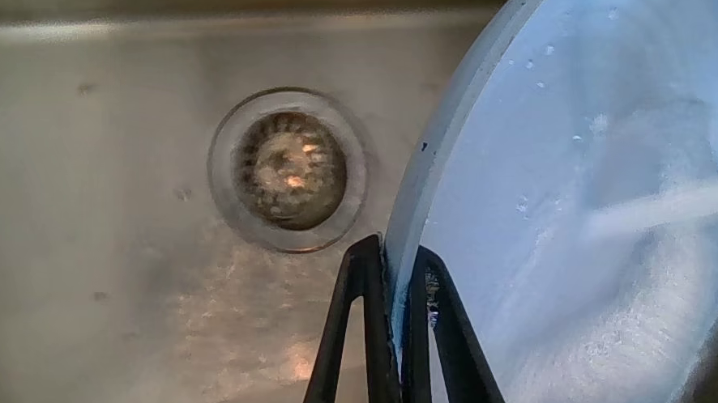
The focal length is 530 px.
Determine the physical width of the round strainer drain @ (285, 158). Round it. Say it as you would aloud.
eleven centimetres
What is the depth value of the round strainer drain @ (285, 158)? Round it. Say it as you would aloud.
thirty-five centimetres
